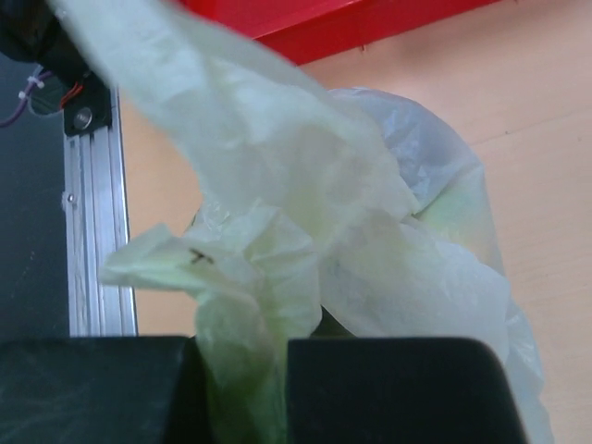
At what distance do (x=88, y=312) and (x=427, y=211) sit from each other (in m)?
0.38

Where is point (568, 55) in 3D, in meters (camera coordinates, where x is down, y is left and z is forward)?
(-0.142, -0.226, 0.303)

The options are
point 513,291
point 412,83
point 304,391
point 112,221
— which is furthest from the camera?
point 112,221

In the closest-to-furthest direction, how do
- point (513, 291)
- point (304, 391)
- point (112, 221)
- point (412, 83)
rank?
point (304, 391) → point (513, 291) → point (412, 83) → point (112, 221)

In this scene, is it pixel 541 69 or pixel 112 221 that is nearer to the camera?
pixel 541 69

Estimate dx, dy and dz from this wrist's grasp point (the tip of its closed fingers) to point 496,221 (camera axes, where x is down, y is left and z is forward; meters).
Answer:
(-0.022, -0.167, 0.147)

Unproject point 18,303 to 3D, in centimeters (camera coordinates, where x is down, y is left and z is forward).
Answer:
(9.8, 34.4, 44.6)

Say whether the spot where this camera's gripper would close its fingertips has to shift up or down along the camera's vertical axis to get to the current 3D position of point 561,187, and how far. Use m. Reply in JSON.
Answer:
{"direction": "up", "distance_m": 0.049}

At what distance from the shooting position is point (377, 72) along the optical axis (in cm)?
35.7

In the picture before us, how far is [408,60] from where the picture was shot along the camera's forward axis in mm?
349

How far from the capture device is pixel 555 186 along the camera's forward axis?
0.29 metres

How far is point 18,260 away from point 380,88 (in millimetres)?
485

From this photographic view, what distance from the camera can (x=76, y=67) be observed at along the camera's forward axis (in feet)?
1.52

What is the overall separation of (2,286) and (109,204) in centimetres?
18.7

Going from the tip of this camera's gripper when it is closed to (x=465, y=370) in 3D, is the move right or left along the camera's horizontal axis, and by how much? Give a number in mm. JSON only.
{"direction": "right", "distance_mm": 20}

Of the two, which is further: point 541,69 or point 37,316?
point 37,316

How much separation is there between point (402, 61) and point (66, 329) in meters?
0.47

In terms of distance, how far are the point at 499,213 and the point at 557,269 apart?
5.9 centimetres

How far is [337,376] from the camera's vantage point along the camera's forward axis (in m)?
0.03

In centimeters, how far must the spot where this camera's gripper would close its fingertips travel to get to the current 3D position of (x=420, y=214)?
14.5

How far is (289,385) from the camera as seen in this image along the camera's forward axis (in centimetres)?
3.2

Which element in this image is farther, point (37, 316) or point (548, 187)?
point (37, 316)

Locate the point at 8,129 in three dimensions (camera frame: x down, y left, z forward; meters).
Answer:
(-0.137, 0.417, 0.522)

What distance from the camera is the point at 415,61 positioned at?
0.35m

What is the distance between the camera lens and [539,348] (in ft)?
0.88

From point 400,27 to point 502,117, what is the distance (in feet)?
0.42

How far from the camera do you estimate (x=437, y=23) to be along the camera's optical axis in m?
0.35
